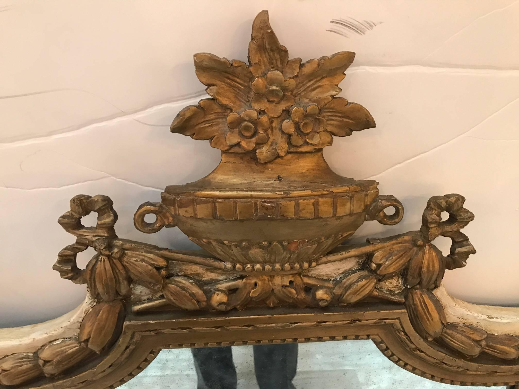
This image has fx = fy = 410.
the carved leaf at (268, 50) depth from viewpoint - 0.451 m
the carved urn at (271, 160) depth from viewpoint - 0.466 m
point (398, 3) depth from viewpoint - 0.492 m
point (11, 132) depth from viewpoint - 0.508 m
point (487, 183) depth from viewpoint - 0.554 m
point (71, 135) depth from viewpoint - 0.512 m
